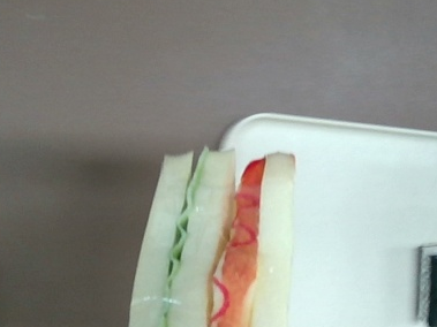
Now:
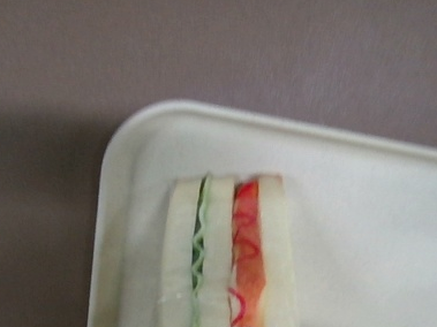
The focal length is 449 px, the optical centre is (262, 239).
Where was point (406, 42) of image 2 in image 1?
[378, 68]
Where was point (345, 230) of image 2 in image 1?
[351, 178]
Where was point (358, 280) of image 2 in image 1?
[361, 207]
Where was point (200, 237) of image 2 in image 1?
moved
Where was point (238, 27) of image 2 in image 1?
[285, 69]
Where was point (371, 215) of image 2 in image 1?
[366, 168]
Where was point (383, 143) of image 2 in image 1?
[369, 126]
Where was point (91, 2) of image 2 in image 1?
[206, 63]
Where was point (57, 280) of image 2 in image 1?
hidden
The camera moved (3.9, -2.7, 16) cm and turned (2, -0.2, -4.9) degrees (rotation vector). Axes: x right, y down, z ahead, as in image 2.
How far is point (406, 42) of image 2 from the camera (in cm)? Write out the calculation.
Same point in image 1: (378, 68)
Lens distortion: small
Without the rotation = (378, 68) rotated by (-2, 0.2, 4.9) degrees = (392, 96)
Disparity in y = 96 - 42 = 54 px
Pixels from centre = 96 - 239 = -143 px
Depth = (focal length * move down - pixels from centre * move ahead) / disparity = (449 * (-2.7) - (-143) * 16) / 54 = (-1212.3 - (-2288)) / 54 = 1075.7 / 54 = 19.9 cm
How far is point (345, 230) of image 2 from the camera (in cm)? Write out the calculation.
Same point in image 1: (351, 178)
Lens distortion: small
Without the rotation = (351, 178) rotated by (-2, 0.2, 4.9) degrees = (356, 202)
Disparity in y = 202 - 230 = -28 px
Pixels from centre = 202 - 239 = -37 px
Depth = (focal length * move down - pixels from centre * move ahead) / disparity = (449 * (-2.7) - (-37) * 16) / (-28) = (-1212.3 - (-592)) / (-28) = -620.3 / (-28) = 22.2 cm
